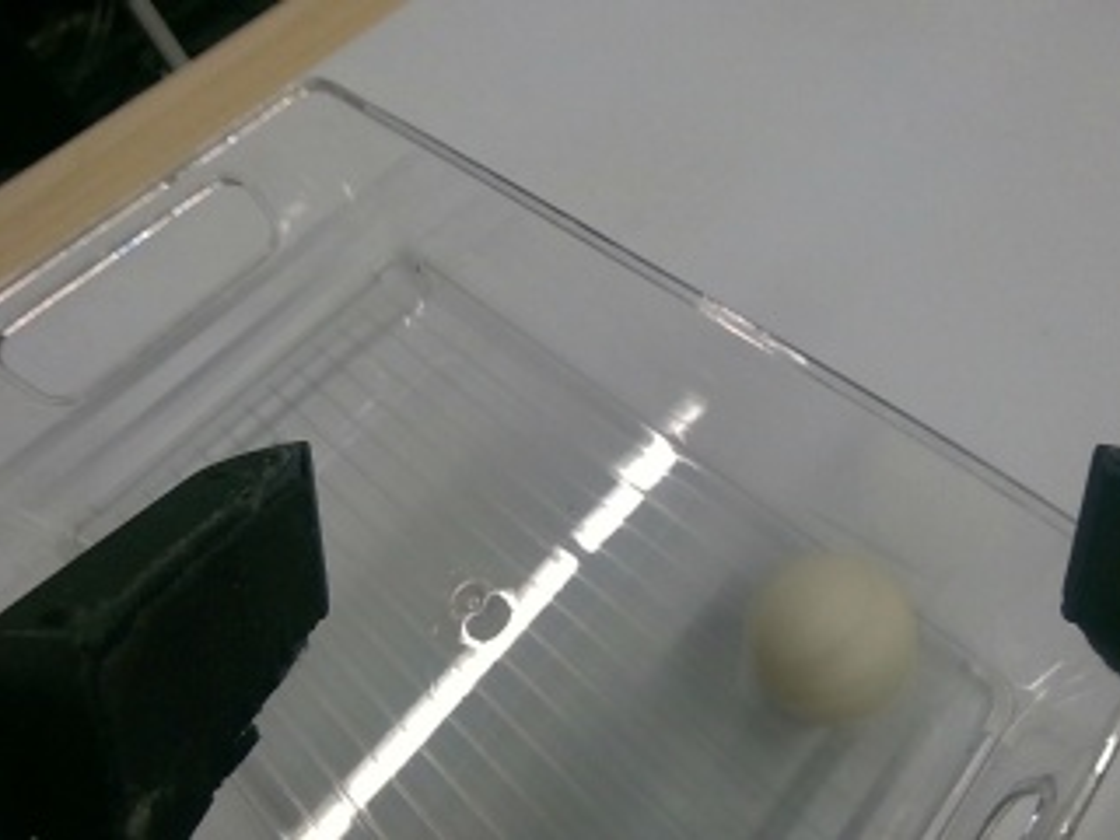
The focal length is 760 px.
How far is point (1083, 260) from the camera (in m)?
0.266
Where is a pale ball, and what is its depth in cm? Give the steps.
Position in the image: (831, 631)
Endpoints: (819, 555), (847, 721)
Span in the image = sqrt((847 - 819)^2 + (721 - 555)^2) = 168 px
True span: about 3.6 cm
Distance from the camera = focal length * true span / span in the image = 760 * 3.6 / 168 = 16.3 cm
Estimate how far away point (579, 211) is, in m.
0.302
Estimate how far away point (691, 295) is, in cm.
27.5
